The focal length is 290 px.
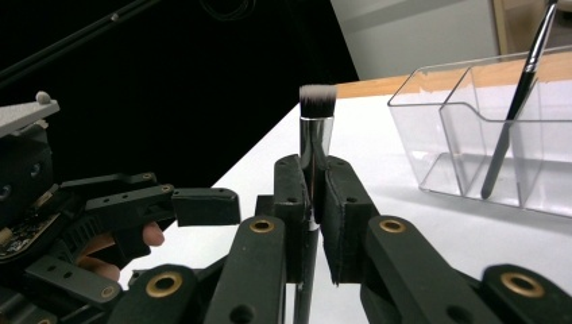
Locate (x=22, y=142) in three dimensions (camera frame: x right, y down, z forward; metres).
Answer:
(-0.140, -0.011, 0.155)

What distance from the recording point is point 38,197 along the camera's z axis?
0.166 m

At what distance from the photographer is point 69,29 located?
96.4 cm

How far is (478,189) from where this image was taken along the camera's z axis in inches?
9.36

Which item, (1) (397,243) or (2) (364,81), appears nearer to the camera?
(1) (397,243)

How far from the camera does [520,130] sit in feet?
0.594

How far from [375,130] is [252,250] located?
14.77 inches

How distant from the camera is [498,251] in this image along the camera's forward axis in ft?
0.686

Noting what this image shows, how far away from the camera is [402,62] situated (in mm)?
1502

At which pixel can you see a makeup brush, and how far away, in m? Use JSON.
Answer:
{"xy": [317, 128], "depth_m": 0.093}

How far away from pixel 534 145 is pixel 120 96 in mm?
1197

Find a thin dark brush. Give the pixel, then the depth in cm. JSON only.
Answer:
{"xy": [513, 110], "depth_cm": 20.5}

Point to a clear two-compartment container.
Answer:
(487, 135)

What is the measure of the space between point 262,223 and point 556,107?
25.2 cm

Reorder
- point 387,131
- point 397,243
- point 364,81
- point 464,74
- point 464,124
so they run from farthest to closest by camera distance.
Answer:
point 364,81 → point 387,131 → point 464,74 → point 464,124 → point 397,243

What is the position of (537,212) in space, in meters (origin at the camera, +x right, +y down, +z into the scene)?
(0.189, 0.037, 0.217)

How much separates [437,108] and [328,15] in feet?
4.301

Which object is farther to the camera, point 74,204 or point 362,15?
point 362,15

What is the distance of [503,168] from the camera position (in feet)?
0.682

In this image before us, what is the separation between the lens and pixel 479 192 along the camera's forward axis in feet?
0.783
